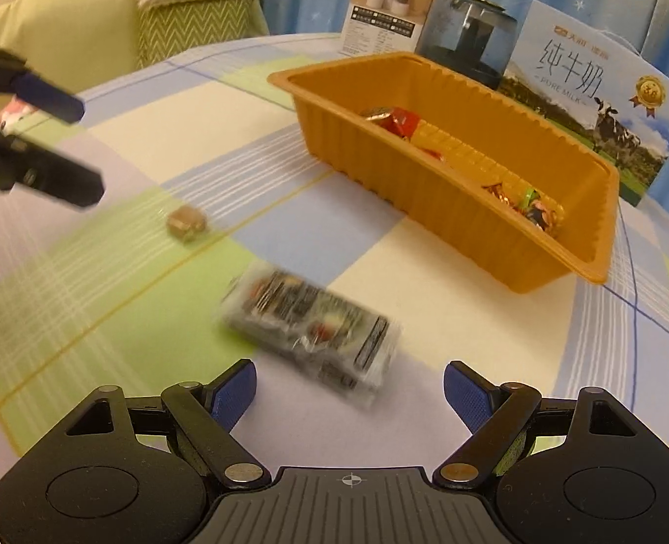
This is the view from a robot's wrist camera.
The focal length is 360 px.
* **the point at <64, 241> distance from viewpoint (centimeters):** 19
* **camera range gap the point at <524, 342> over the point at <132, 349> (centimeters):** 5
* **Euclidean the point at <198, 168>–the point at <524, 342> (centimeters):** 26
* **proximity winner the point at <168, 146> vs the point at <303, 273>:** point at <303, 273>
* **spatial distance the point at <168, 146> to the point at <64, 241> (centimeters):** 13
